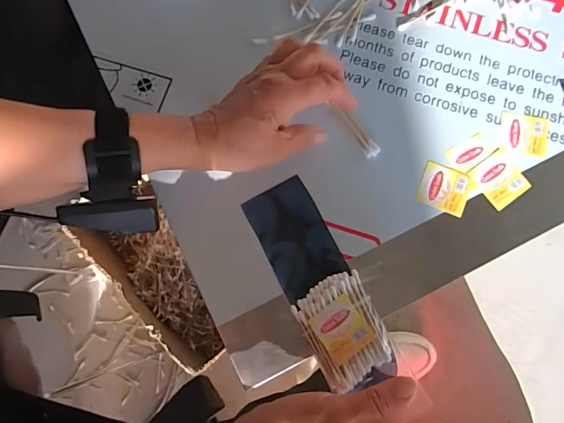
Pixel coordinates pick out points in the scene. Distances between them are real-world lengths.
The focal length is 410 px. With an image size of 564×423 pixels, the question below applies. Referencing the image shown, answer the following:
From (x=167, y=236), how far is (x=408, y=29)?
1.740 ft

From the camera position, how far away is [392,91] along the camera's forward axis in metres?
0.39

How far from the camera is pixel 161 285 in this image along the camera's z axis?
71.0 cm

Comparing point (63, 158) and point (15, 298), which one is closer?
point (63, 158)

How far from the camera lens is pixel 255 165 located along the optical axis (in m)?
0.32

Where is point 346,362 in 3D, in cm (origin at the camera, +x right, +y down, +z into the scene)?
(5.2, 12.2, 32.8)

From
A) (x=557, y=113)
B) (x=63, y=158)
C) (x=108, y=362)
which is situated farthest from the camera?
(x=108, y=362)

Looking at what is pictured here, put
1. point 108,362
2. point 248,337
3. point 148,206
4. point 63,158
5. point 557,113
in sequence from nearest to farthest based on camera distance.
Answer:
point 63,158 < point 148,206 < point 248,337 < point 557,113 < point 108,362

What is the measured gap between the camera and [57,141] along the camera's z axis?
0.26 metres

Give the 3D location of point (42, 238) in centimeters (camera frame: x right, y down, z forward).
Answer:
(-48.0, 5.5, 81.4)

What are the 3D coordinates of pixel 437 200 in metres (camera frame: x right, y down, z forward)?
(0.141, -0.010, 0.367)

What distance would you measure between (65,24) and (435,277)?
44.7 centimetres

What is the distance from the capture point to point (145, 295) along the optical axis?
709 millimetres

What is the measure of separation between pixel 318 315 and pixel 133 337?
1.848 ft

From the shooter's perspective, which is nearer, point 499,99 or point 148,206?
point 148,206

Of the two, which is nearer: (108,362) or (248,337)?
(248,337)

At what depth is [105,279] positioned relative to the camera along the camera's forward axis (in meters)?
0.81

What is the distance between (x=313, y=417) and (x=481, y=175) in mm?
257

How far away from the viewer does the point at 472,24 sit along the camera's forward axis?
40.0 centimetres

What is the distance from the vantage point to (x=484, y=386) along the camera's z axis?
0.76 metres

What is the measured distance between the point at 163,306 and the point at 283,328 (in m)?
0.42

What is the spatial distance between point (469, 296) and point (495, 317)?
2.50 inches

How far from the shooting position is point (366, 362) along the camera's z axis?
328mm
